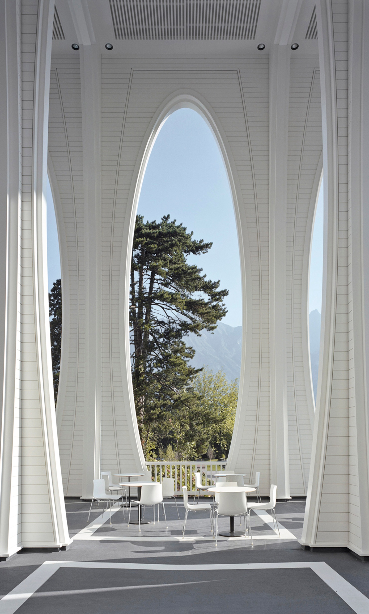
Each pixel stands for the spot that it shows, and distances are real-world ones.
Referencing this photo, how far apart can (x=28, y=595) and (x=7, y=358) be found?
2284mm

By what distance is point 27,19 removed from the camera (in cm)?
570

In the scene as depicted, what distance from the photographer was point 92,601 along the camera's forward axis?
12.8 ft

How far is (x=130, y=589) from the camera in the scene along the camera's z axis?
13.9ft

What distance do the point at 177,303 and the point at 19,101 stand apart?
1603 cm

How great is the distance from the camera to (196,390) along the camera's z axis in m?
30.7

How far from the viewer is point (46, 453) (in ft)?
18.0

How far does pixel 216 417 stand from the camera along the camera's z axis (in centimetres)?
2342

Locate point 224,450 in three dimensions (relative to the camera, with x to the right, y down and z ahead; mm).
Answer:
(2283, 8086, 28531)

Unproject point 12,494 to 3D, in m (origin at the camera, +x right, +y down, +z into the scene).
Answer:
(-1.77, 1.93, 5.19)

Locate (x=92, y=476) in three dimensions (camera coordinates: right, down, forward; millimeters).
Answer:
(-1678, 3121, 9273)

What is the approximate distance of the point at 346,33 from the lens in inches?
224

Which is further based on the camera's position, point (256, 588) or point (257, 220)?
point (257, 220)

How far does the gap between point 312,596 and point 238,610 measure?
0.67 m

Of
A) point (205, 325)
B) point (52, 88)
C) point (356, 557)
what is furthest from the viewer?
point (205, 325)

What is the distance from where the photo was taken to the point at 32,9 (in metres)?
5.69

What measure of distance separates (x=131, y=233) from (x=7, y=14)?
4.92 meters

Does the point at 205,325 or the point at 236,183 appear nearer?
the point at 236,183

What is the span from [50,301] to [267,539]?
18.1 metres

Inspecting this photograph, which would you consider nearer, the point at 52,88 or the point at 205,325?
the point at 52,88

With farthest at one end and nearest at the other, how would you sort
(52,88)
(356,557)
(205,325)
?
(205,325)
(52,88)
(356,557)

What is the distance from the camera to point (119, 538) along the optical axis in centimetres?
623

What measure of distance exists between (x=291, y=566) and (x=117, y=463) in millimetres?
5369
